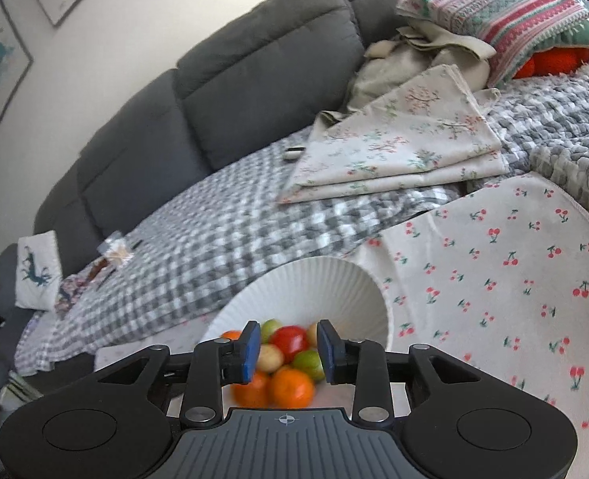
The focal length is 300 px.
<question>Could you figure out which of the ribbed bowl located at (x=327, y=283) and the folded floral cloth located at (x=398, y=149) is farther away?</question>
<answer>The folded floral cloth sits farther back.</answer>
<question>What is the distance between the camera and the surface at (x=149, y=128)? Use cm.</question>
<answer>It's roughly 86.2 centimetres from the lens.</answer>
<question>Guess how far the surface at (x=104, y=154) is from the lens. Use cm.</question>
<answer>It's 93.8 centimetres away.</answer>
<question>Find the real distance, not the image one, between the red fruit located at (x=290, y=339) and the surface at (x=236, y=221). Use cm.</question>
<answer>Approximately 25.1 centimetres.</answer>
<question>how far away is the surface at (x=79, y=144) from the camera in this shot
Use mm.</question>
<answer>Its depth is about 1071 millimetres.</answer>
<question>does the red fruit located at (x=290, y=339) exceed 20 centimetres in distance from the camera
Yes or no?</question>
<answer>Yes</answer>
